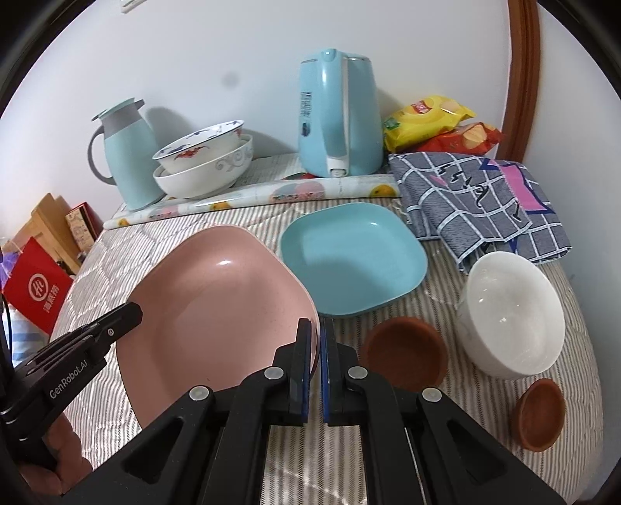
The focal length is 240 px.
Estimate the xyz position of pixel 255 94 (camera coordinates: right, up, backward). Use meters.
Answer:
(-0.119, 0.339, -0.376)

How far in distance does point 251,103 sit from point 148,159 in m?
0.239

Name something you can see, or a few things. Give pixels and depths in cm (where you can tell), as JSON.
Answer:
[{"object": "white bowl", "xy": [512, 310], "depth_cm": 19.6}, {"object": "blue square plate", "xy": [349, 256], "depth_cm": 26.6}, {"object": "checked cloth", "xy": [477, 198], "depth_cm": 26.1}, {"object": "red bag", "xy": [35, 283]}, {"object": "blue kettle", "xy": [337, 113], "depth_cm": 23.6}, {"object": "pink square plate", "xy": [217, 306], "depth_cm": 17.5}]

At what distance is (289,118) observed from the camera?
421 millimetres

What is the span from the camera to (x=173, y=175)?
11.74 inches

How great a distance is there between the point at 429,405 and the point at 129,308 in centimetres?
19.2

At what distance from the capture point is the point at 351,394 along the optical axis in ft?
0.233

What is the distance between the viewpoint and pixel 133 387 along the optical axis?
0.115 m

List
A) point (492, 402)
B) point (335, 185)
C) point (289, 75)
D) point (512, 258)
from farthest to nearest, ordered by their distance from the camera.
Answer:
point (289, 75), point (335, 185), point (512, 258), point (492, 402)

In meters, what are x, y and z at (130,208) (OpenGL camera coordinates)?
(-0.411, 0.124, -0.403)

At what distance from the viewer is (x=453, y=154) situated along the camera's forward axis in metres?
0.277

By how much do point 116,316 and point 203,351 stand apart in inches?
2.84

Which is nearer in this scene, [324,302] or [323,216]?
[324,302]

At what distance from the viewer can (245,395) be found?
65mm

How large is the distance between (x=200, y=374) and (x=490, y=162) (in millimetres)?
423

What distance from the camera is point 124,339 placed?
129 mm

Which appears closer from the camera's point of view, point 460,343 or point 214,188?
point 460,343

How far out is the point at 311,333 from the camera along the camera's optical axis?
0.107 metres
